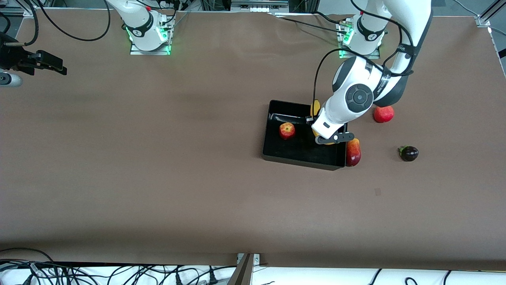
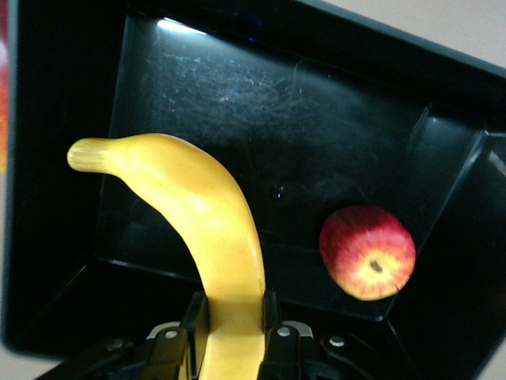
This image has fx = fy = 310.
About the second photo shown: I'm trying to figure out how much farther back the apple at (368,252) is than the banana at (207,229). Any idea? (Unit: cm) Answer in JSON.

{"estimate_cm": 8.0}

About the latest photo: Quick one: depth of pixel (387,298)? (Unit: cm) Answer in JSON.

{"estimate_cm": 31.1}

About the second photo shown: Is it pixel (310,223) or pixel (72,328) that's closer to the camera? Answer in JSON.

{"estimate": "pixel (72,328)"}

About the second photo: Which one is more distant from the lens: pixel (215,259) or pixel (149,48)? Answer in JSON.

{"estimate": "pixel (149,48)"}

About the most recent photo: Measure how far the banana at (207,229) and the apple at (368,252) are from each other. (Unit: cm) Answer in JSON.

{"estimate_cm": 13.4}

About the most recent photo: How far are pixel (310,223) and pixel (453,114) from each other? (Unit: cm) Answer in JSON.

{"estimate_cm": 14.8}

